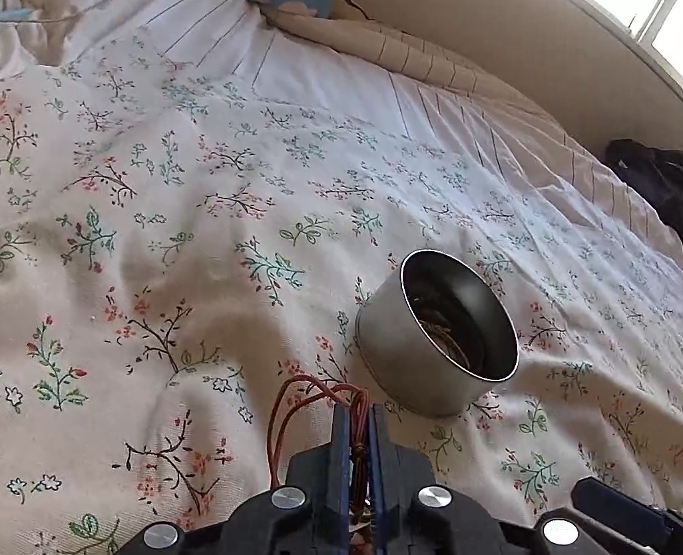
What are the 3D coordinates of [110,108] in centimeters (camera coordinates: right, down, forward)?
(-24.1, -18.2, 35.6)

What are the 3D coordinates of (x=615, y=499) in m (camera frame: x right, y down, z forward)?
(0.133, 0.104, 0.144)

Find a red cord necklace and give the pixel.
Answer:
(360, 424)

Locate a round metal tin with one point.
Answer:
[437, 335]

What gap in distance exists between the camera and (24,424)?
13.2 centimetres

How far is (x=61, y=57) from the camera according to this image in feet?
1.078

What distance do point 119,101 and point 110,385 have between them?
0.340 metres

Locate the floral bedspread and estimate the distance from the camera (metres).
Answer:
(88,253), 0.210 metres

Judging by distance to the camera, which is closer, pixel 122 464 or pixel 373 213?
pixel 122 464

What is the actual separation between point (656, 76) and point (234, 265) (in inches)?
54.47

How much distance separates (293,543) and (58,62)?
490 millimetres

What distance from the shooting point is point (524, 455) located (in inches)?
9.26

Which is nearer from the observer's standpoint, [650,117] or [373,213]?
[373,213]

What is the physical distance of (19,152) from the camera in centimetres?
22.4

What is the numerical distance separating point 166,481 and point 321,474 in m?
0.096

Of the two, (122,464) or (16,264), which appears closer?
(122,464)

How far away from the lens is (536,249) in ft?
1.407

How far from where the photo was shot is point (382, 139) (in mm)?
511

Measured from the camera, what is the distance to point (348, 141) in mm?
455

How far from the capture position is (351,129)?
48.9cm
